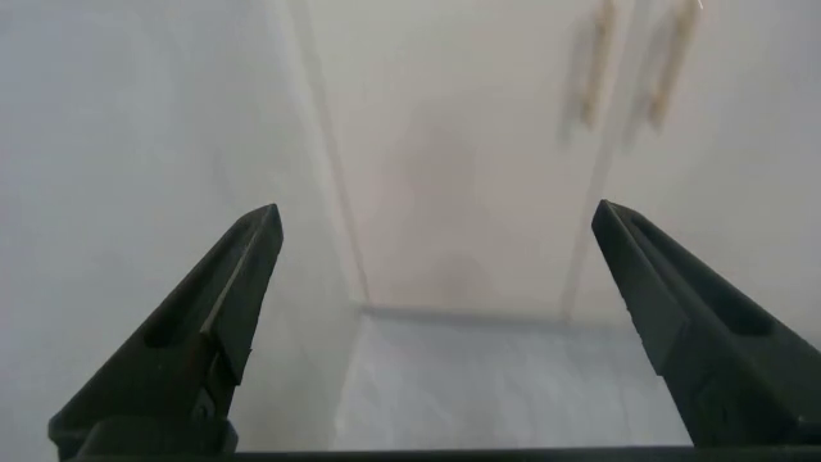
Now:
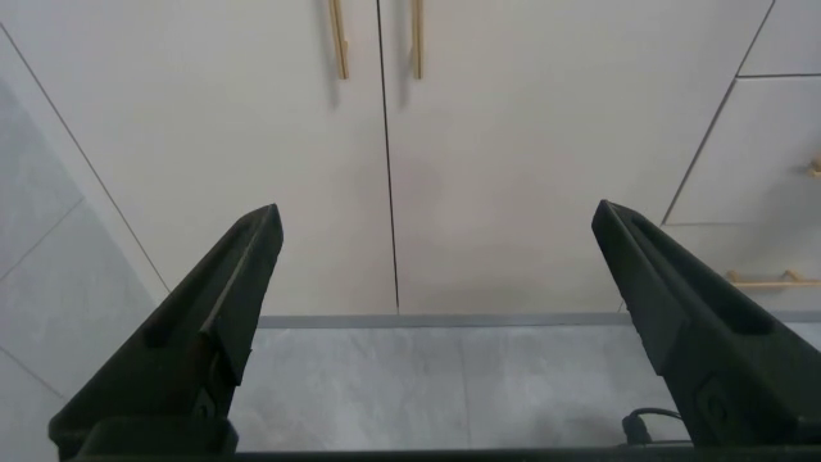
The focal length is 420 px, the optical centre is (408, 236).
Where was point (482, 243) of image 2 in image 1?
hidden
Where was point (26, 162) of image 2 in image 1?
[309, 180]
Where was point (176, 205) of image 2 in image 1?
[401, 217]
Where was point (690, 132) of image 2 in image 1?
out of view
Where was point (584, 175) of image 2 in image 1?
[784, 213]
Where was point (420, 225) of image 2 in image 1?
hidden
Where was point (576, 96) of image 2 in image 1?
[798, 145]
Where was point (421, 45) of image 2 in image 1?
[664, 101]
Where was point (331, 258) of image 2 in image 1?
[519, 269]
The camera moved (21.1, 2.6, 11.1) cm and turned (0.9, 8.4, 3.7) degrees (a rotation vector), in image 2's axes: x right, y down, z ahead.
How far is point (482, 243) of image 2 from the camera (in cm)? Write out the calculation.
In image 1: hidden, so can't triangulate
Depth by eye ≈ 64.3 cm
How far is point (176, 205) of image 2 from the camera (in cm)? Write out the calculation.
In image 1: (401, 217)
Lens distortion: small
Corrected for the turn = (401, 217) rotated by (-0.9, -8.4, -3.7) degrees = (338, 226)
Shift in x = 338 - 176 = 162 px
Pixels from centre = 338 - 408 = -70 px
Depth = (focal length * move right - pixels from centre * move ahead) / shift = (420 * 21.1 - (-70) * 11.1) / 162 = (8862 - (-777)) / 162 = 9639 / 162 = 59.5 cm
